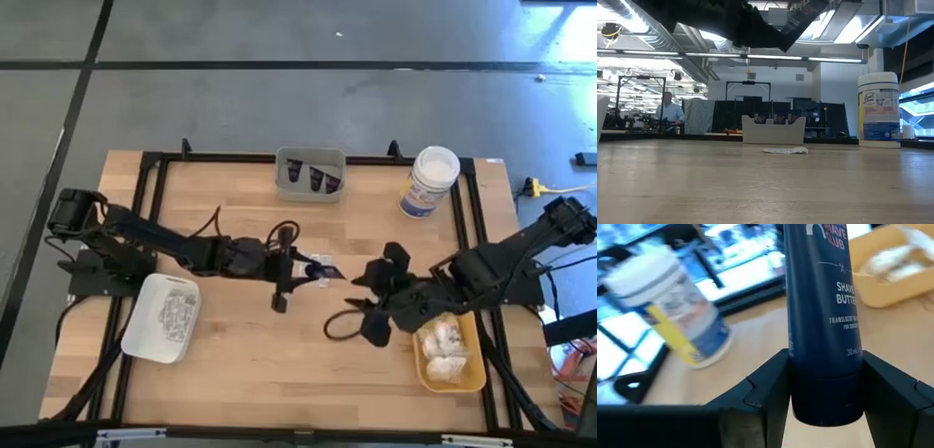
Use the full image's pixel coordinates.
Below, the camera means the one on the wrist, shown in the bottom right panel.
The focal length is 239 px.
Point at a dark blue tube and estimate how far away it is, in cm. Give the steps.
Pixel: (817, 294)
Endpoints: (788, 305), (854, 303)
Size in the image = sqrt((854 - 788)**2 + (305 - 303)**2) = 66 px
Real size ~ 2.6 cm
Depth = focal length * real size / size in the image = 239 * 2.6 / 66 = 9.4 cm
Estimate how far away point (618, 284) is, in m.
0.348
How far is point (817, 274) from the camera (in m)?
0.086
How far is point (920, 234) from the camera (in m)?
0.389
